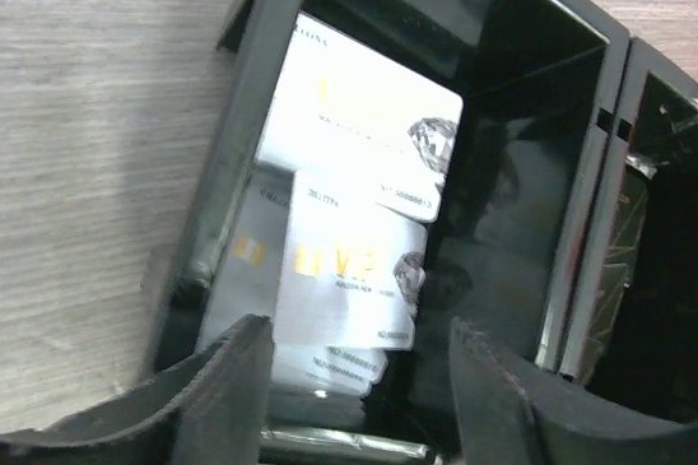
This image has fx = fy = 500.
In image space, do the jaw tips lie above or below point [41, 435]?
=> Above.
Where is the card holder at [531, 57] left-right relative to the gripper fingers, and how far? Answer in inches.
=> 2.5 in to the right.
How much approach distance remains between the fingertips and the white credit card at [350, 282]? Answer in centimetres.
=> 4.2 cm.
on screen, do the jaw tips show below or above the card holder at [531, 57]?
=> Below.
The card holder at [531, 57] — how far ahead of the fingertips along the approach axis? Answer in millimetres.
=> 94 mm.
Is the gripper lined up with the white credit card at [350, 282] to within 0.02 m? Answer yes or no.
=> No.
